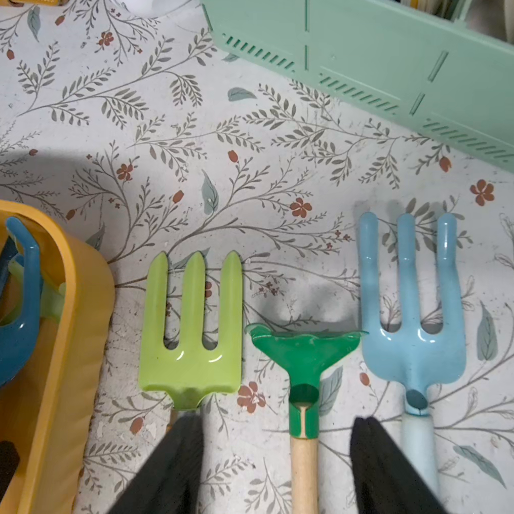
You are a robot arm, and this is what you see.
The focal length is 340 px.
1. In the photo, does the wooden handle at pixel (305, 490) appear to the left of the hand?
no
2. Determine how far the end effector tips are from the light green fork at pixel (192, 332). Tell me briefly.
16 centimeters in a straight line.
3. Forward distance along the tool axis, fingertips to the wooden handle at pixel (305, 490)? Tell me briefly.
The wooden handle at pixel (305, 490) is 6 centimeters ahead.
4. Along the gripper's axis, how far is the light blue fork at pixel (410, 321) ahead of the jaws? Tell me briefly.
12 centimeters ahead.
5. To point directly at the wooden handle at pixel (305, 490), which way does the arm need to shift in the wrist camera view, upward or downward? Tell me briefly.
Direction: down.
6. Is the light blue fork at pixel (410, 321) leftward or rightward of the gripper? Tell me briefly.
Right, no doubt.
